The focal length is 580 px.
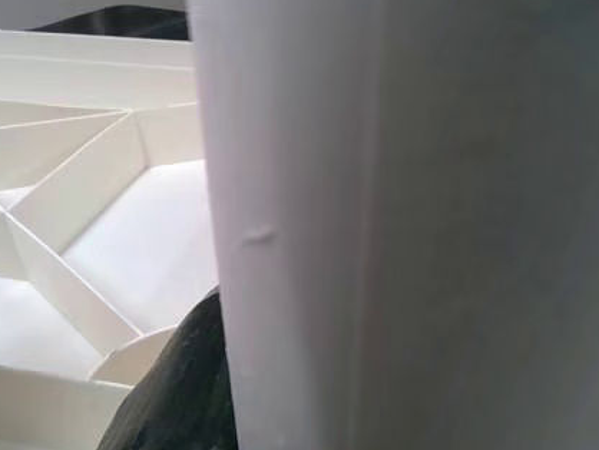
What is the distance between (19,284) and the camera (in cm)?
27.2

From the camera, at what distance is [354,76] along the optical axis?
0.05 m

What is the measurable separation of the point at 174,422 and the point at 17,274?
0.794 ft

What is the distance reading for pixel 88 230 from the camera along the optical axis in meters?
0.30

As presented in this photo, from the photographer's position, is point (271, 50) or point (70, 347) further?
point (70, 347)

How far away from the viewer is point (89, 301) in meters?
0.22

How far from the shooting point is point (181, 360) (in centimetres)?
6.7

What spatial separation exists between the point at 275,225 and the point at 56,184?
0.26 meters

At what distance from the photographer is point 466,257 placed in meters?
0.05

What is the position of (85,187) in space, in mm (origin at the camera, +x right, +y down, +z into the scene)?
(-109, -19, 302)

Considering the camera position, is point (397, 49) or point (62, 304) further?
point (62, 304)

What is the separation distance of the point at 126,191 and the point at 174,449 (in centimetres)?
28.9

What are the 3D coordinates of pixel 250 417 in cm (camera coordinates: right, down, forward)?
(-0.5, 2.0, 5.9)

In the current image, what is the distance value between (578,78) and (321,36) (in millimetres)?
21

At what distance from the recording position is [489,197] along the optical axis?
48mm

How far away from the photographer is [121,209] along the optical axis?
1.039 ft

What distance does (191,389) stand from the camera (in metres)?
0.06

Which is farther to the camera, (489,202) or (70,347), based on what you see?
(70,347)

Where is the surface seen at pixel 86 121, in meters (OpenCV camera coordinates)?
(-0.118, -0.057, 0.326)
